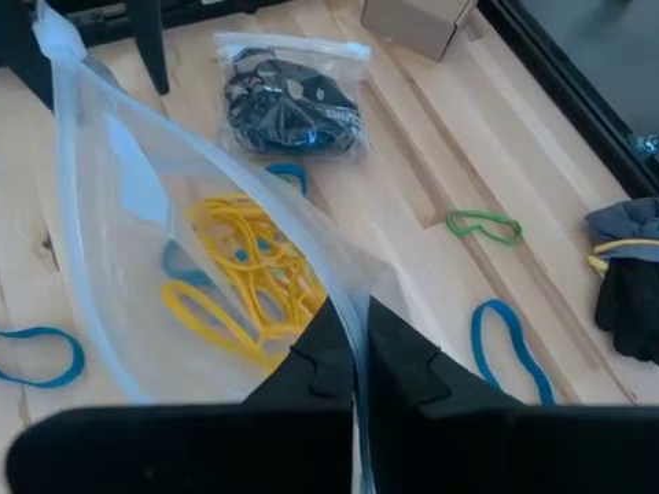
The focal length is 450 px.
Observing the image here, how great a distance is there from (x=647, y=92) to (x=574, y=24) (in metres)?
0.41

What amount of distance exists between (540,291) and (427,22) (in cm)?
30.6

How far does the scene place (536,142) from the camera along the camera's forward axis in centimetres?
48.8

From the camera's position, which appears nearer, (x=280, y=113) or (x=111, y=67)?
(x=280, y=113)

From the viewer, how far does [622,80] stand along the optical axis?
1768 mm

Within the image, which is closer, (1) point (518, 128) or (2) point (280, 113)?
(2) point (280, 113)

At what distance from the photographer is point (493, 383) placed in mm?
366

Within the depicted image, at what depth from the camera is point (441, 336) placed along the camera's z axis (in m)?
0.38

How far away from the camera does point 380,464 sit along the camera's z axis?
8.1cm

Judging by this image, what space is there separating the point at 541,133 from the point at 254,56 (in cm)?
31.9

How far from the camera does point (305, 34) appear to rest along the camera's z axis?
50.4 centimetres

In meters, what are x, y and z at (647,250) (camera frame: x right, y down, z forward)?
(0.278, 0.003, 0.396)

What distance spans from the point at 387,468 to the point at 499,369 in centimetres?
33.6

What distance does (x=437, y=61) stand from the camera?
51.5 cm

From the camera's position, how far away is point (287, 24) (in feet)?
1.66

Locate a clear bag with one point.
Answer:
[150, 247]

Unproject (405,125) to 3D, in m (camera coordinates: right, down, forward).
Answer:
(0.080, -0.128, 0.471)

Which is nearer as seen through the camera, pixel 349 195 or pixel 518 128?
pixel 349 195
